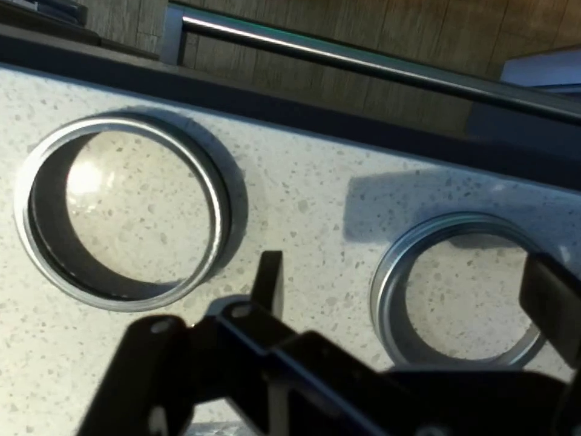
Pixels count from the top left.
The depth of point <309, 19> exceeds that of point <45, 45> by 0.799 metres.
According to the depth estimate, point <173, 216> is 0.208 metres from the camera.
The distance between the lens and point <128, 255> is 0.213 metres.
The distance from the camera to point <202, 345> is 0.112 metres.
